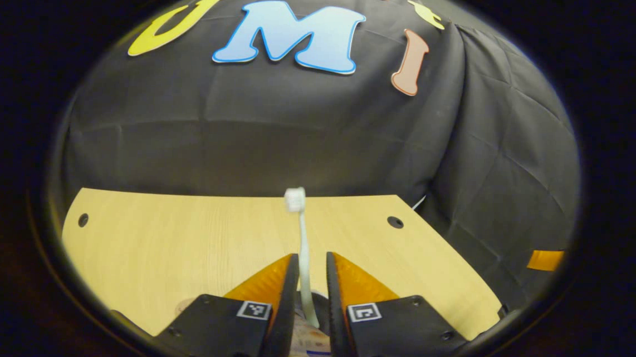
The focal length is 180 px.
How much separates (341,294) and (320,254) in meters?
0.275

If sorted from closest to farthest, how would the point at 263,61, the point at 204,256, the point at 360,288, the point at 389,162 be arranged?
the point at 360,288, the point at 204,256, the point at 263,61, the point at 389,162

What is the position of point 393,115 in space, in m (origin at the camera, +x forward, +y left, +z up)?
(0.545, -0.262, 0.251)

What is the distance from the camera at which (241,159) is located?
45.4 cm

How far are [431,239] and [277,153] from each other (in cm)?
57.0

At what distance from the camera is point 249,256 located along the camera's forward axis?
0.284 meters

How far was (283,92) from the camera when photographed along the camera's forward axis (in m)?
0.392

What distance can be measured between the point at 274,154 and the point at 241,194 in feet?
0.571

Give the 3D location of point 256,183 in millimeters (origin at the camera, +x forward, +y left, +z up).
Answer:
(508, 183, -17)

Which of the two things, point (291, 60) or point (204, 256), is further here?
point (291, 60)

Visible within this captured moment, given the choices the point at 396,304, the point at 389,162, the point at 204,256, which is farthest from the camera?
the point at 389,162

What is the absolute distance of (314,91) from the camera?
41.8cm

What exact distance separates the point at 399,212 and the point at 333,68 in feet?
1.848

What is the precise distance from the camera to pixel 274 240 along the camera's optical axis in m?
0.338

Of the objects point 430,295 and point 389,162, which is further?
point 389,162

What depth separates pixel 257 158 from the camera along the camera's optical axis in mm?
470

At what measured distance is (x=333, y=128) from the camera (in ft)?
1.641

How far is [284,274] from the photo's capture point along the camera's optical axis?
0.106 m

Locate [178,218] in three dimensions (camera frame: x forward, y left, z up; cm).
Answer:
(29.7, 31.1, -9.8)

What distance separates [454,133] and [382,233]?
0.718 metres

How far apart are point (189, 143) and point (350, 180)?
53.8 cm

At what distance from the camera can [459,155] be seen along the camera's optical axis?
71.5 centimetres

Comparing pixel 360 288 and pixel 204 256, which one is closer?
pixel 360 288
